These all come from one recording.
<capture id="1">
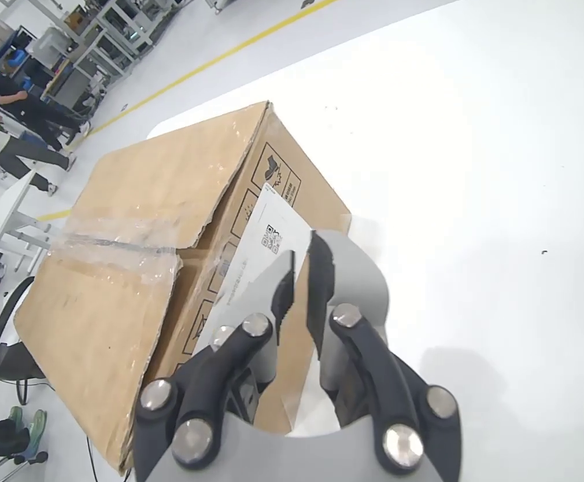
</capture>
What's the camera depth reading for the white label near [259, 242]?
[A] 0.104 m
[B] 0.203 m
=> B
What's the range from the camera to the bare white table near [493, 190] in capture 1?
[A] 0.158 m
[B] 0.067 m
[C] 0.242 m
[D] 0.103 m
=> C
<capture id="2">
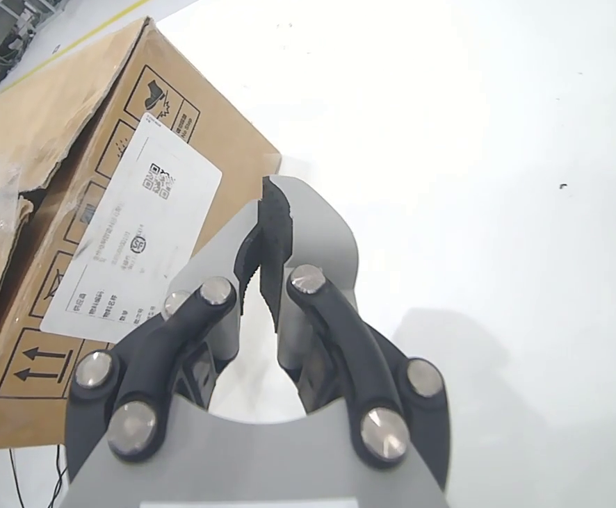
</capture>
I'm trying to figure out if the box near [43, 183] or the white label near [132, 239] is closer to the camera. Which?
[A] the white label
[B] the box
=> B
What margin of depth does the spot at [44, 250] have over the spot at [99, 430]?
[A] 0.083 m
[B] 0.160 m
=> A
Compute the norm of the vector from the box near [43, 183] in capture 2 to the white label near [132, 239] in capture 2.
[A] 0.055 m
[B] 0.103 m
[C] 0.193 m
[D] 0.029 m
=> A
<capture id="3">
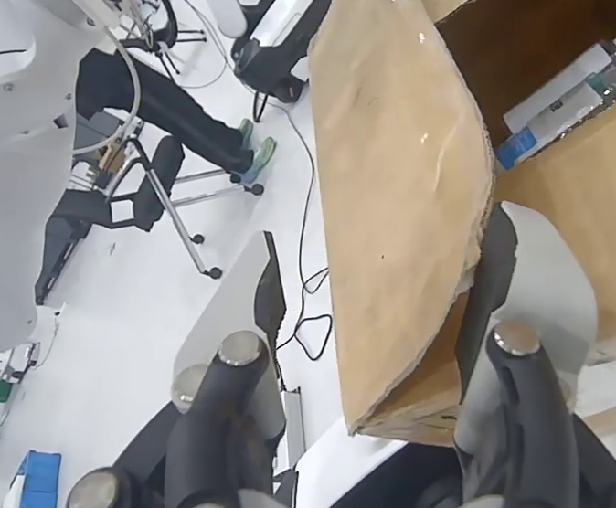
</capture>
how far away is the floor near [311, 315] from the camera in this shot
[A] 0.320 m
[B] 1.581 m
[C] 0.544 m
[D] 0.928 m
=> B
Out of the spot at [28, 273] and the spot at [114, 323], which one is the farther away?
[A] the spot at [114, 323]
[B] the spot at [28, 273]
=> A
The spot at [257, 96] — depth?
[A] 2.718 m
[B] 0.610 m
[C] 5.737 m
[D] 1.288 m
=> A
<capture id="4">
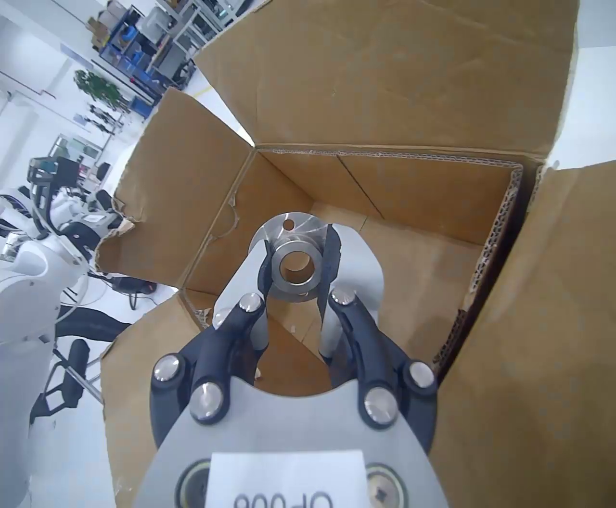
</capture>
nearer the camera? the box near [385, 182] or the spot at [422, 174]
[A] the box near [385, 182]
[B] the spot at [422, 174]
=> B
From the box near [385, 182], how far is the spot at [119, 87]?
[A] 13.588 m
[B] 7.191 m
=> B
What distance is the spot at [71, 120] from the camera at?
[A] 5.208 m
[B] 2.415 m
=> A
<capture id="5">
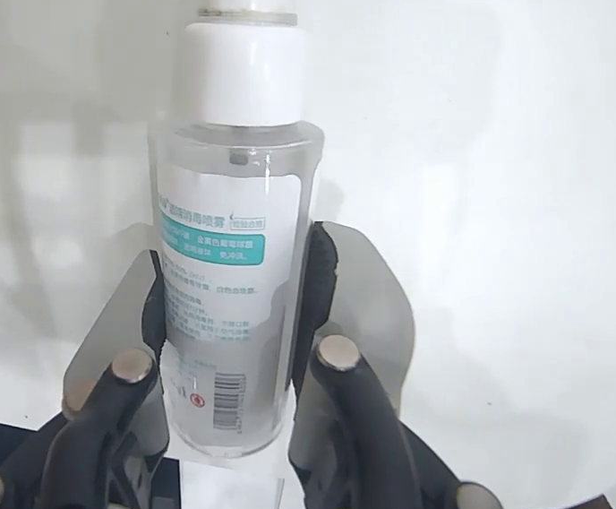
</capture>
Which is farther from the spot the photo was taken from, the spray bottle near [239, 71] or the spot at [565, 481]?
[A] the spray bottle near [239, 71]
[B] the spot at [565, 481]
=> B
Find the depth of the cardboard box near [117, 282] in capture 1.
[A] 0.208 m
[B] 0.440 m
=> A
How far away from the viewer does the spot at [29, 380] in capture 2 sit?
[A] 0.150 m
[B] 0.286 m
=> A
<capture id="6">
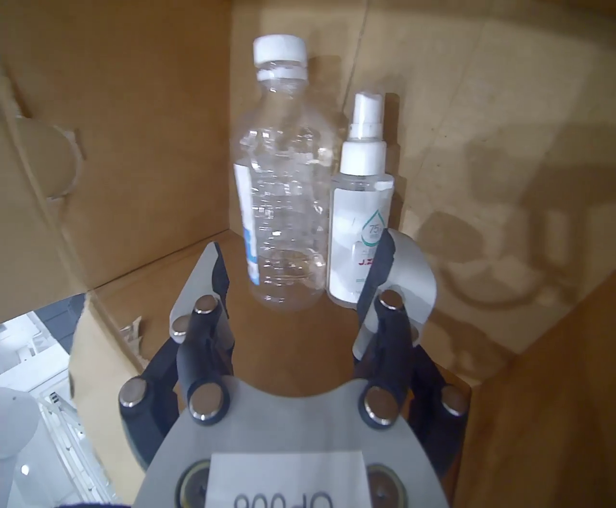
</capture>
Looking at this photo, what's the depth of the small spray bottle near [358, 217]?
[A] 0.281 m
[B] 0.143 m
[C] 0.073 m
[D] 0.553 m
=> B
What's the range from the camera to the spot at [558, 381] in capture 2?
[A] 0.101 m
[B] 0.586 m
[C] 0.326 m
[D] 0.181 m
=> D
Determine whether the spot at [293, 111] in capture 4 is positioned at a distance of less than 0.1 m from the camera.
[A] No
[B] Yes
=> A
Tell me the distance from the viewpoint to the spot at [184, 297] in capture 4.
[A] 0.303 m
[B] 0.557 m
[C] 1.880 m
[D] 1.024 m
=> A
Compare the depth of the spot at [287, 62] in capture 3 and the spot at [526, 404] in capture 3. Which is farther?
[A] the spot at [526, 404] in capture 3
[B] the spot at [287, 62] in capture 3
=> B
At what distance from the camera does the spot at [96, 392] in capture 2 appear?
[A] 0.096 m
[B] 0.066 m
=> B
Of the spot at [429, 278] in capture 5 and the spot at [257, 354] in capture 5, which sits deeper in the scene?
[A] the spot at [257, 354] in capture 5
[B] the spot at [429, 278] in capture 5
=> B
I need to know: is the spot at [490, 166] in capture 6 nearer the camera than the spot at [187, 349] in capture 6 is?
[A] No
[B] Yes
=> A
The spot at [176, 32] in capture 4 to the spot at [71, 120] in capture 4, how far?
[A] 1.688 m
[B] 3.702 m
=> B
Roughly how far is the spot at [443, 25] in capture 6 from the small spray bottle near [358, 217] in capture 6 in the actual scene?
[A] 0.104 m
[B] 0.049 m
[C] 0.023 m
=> A
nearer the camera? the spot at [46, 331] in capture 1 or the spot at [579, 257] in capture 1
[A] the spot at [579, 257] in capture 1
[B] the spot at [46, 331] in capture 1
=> A
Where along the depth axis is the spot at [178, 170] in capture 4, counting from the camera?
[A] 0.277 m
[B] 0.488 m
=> A
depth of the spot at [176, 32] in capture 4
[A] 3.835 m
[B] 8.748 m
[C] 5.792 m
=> A
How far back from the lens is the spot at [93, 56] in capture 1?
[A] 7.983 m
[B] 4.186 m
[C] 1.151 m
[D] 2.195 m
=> B
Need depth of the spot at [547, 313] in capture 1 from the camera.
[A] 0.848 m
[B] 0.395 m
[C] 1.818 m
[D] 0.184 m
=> D
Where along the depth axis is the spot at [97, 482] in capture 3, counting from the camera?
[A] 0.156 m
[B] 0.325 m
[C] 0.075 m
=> C
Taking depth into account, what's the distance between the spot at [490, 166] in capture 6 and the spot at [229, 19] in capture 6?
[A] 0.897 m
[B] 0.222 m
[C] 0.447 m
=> B
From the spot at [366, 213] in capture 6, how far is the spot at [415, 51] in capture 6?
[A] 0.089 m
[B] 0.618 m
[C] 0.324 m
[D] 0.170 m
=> A
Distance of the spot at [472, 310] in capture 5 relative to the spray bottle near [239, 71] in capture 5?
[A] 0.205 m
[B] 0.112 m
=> B
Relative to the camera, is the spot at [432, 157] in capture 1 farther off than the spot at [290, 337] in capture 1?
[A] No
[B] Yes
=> B
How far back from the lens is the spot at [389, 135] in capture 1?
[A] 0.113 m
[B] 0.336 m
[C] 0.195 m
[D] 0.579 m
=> B
